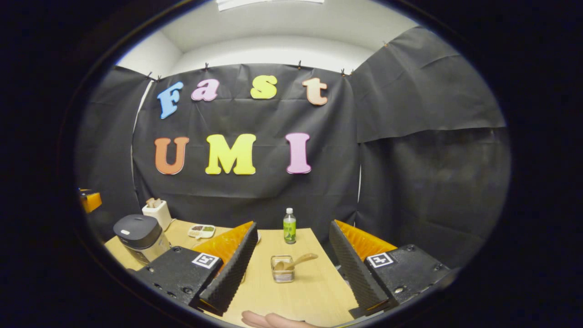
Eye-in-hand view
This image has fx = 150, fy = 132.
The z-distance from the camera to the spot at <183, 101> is 78 cm.
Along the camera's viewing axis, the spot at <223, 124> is 90 cm out.
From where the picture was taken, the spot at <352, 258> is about 7 cm away.
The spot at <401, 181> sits 61 cm from the camera.
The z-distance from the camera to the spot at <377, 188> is 80 cm.
